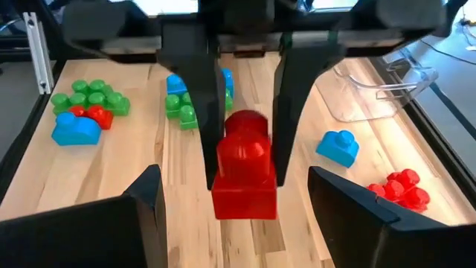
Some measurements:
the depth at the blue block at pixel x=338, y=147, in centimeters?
39.8 cm.
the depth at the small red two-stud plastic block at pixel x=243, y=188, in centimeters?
11.3 cm.
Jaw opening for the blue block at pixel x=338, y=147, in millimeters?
59 mm.
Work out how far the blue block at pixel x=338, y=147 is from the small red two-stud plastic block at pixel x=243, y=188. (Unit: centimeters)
32.5 cm.
